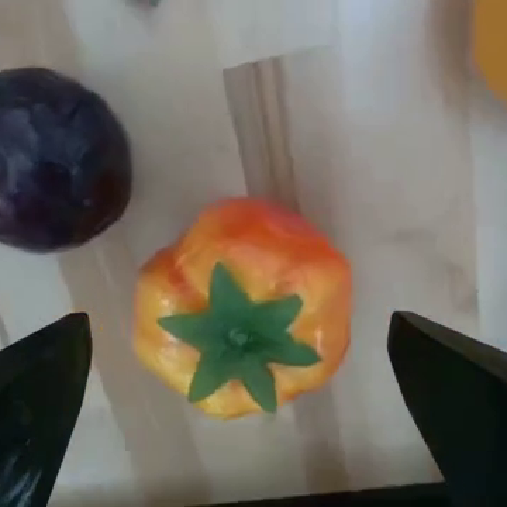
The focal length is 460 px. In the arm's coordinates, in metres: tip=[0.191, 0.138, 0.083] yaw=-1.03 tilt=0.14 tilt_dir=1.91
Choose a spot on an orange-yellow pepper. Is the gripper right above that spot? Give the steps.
Orange-yellow pepper: pixel (241, 318)
Where the gripper would land: (246, 283)
Offset right in the image ≈ -0.001 m
Offset up in the image ≈ -0.011 m
Image right, in the arm's axes = (cos(yaw), sin(yaw)) = (cos(-1.03), sin(-1.03)) = (0.515, -0.857)
Image up, in the arm's axes = (-sin(yaw), cos(yaw)) = (0.857, 0.515)
Move = offset right × image right + offset up × image up = -0.001 × (0.515, -0.857) + (-0.011) × (0.857, 0.515) = (-0.010, -0.005) m
Goal = tip + move = (0.191, 0.138) + (-0.010, -0.005) = (0.181, 0.133) m
Distance to move = √((-0.010)² + (-0.005)²) = 0.011 m
Lined up (within 0.02 m)? 0.011 < 0.02, so yes
